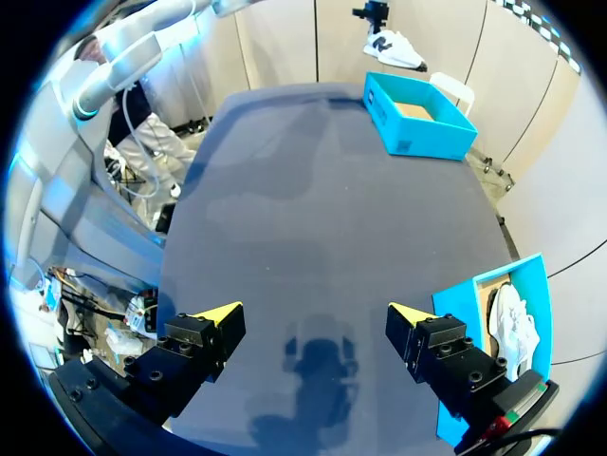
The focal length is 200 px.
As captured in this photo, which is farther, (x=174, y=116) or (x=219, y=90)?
(x=174, y=116)

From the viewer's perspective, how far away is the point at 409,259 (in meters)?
0.400

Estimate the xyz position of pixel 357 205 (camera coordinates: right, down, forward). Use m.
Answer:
(0.096, -0.066, 0.461)

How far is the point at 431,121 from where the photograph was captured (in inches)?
16.27

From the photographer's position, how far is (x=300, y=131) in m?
0.592

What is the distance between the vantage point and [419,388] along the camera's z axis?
0.909 feet

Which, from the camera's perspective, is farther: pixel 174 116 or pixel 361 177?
pixel 174 116

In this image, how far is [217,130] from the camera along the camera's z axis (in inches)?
24.87

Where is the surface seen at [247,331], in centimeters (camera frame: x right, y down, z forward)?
(-13.6, 19.1, 34.3)

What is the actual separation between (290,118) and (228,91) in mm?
1749

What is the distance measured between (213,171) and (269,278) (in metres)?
0.381

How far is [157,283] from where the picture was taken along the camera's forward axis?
699 millimetres

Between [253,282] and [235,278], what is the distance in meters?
0.042

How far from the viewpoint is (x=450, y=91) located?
44.33 inches

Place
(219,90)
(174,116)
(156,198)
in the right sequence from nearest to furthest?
(156,198) → (219,90) → (174,116)

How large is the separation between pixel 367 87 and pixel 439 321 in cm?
80.5

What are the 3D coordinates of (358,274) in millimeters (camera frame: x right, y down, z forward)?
(87, 81, 392)

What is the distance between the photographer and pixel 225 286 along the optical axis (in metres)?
0.385

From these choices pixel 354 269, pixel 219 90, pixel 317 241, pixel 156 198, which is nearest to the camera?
pixel 354 269

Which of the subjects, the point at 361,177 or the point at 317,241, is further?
the point at 361,177

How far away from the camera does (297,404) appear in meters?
0.279

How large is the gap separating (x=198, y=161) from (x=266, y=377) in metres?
0.655

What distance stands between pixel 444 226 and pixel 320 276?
1.104 feet
